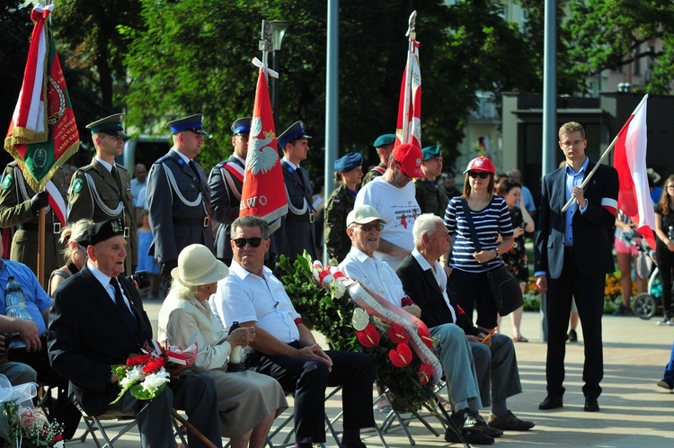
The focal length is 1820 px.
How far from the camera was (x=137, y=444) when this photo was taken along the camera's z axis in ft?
40.5

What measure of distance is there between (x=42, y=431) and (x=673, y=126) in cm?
3060

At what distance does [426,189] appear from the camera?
17258 millimetres

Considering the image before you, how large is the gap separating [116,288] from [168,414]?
98cm

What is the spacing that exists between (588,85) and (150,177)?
5105 cm

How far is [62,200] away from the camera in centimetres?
1512

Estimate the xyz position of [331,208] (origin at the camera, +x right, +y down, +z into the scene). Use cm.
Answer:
(-5, -14, 1589)

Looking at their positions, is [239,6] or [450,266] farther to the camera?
[239,6]

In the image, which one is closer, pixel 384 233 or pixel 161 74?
pixel 384 233

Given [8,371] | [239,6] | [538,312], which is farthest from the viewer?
[239,6]

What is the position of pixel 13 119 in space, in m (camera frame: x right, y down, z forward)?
(-2.60, -0.84, 14.64)

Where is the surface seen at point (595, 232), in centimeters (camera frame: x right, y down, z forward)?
(209, 7, 1475)

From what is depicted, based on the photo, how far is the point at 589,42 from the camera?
6689 centimetres

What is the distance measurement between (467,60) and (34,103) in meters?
35.4

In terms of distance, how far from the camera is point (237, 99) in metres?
44.5

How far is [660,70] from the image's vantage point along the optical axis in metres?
65.1

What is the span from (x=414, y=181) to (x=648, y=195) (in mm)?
2857

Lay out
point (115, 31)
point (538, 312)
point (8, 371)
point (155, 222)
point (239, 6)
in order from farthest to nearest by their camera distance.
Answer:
point (115, 31) > point (239, 6) > point (538, 312) > point (155, 222) > point (8, 371)

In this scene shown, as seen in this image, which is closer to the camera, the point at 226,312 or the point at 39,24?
the point at 226,312

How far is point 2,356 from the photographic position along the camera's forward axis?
10.6 meters

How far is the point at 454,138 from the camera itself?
4853cm

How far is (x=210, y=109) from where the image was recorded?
146 ft

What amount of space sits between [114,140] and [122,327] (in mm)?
4488
